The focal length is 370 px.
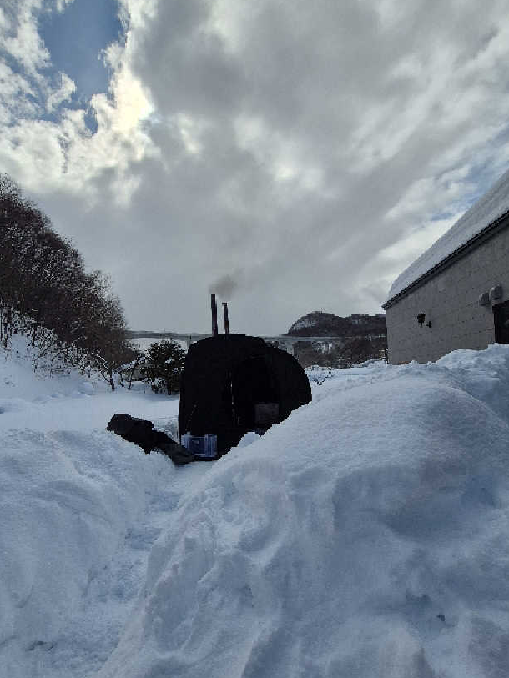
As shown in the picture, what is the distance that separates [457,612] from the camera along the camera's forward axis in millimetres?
1302

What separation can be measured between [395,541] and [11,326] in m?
20.0

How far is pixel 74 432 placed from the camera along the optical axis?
4.30 meters

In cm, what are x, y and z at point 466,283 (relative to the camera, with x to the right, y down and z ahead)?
(546, -139, 1025)

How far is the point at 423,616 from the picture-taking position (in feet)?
4.36

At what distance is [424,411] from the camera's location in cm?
220

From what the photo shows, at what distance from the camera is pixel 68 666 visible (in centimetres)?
178

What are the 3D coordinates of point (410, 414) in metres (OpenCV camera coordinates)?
(0.89, 0.44, 2.19)

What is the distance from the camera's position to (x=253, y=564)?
1.60 metres

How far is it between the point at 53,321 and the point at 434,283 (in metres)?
18.2

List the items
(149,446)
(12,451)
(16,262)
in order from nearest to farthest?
(12,451) < (149,446) < (16,262)

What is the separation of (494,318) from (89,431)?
8.95 m

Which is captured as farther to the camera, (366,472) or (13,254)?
(13,254)

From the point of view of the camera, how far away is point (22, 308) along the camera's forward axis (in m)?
18.5

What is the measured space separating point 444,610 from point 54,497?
2.80 meters

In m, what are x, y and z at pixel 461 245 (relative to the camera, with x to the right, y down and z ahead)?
(5.29, -2.35, 10.24)

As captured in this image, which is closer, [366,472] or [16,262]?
[366,472]

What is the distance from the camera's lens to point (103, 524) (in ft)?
9.92

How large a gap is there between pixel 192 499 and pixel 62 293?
72.3 ft

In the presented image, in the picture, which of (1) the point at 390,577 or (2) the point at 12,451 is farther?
(2) the point at 12,451

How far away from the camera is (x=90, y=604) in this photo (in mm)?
2276

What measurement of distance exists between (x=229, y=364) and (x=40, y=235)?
22247 mm

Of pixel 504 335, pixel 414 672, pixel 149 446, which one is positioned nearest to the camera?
pixel 414 672
